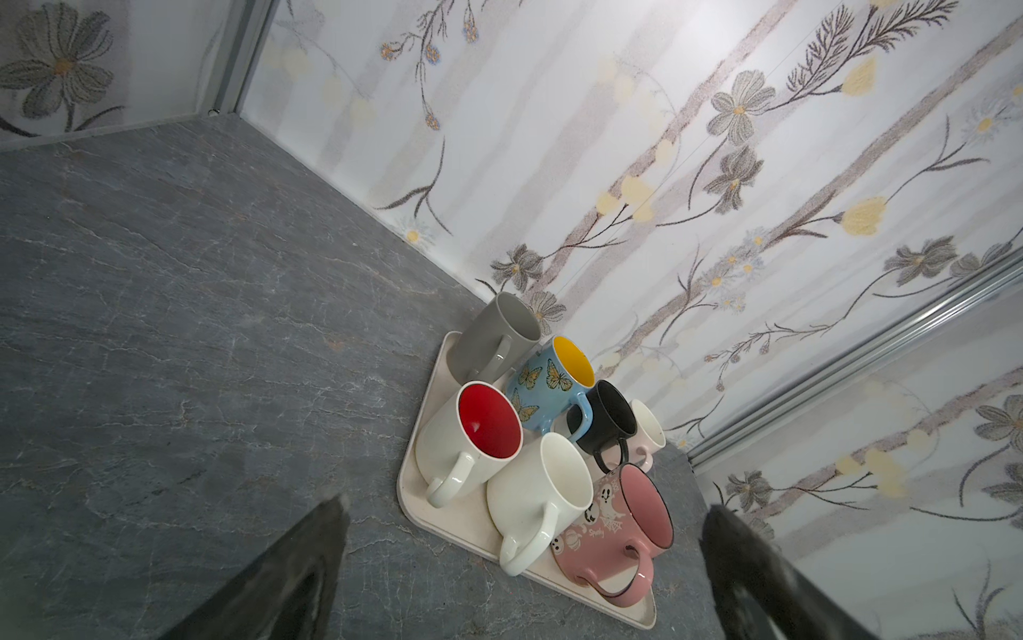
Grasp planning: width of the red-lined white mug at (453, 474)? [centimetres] I'd estimate 7.6 centimetres.
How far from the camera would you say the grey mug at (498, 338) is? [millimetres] Depth: 438 millimetres.
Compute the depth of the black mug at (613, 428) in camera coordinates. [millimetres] That's 500 millimetres.
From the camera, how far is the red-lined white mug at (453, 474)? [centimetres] It's 30.7 centimetres away.
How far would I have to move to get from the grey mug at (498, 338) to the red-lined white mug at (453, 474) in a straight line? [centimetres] roughly 16.8 centimetres
